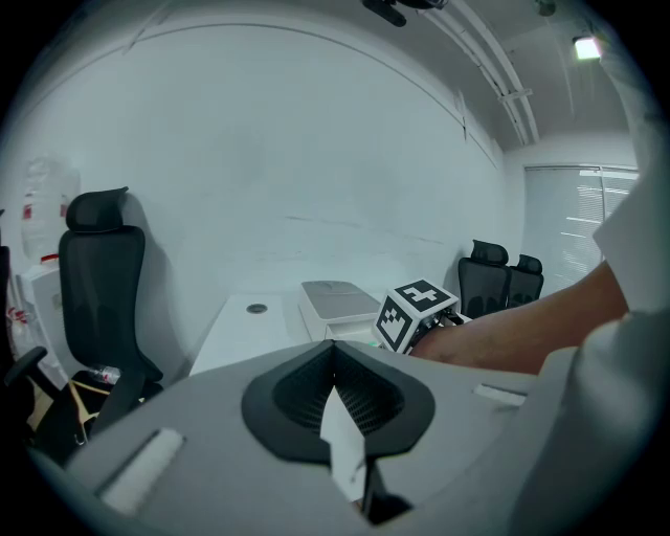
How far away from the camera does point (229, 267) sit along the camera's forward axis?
52.1cm

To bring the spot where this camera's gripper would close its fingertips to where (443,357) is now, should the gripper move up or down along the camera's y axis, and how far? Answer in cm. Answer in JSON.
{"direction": "down", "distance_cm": 4.8}

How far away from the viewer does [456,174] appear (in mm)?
935

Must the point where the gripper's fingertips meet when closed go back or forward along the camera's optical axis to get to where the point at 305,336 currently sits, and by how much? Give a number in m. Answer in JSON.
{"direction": "forward", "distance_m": 0.277}

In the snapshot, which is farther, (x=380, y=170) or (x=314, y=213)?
(x=380, y=170)

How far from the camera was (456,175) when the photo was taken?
935mm

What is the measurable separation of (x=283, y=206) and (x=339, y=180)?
0.26 metres

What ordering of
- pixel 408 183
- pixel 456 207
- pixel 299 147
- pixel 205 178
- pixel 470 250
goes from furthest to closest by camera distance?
pixel 470 250 → pixel 456 207 → pixel 408 183 → pixel 299 147 → pixel 205 178

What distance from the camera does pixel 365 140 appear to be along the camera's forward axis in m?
0.63

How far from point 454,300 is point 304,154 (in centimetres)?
67.2

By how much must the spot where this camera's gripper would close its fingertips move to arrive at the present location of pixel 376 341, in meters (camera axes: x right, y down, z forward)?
(0.093, 0.138, 0.253)

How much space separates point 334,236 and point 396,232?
0.35 meters

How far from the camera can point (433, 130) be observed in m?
0.78

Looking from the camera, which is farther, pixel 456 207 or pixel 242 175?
pixel 456 207

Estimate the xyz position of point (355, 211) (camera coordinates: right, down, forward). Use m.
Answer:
(0.087, -0.236, 0.674)

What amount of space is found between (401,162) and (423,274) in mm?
679

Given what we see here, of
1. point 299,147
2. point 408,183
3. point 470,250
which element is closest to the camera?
point 299,147

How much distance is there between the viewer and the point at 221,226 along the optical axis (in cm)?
48.5

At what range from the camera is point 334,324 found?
32.8 cm

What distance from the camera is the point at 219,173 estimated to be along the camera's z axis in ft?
1.45

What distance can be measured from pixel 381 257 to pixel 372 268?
77 mm

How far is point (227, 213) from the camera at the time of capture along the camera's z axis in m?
0.48

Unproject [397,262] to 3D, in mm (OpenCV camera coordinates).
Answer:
(334, -16, 822)

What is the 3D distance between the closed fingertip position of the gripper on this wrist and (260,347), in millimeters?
301

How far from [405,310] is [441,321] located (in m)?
0.06

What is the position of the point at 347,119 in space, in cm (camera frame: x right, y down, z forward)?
(5.2, -66.8, 57.2)
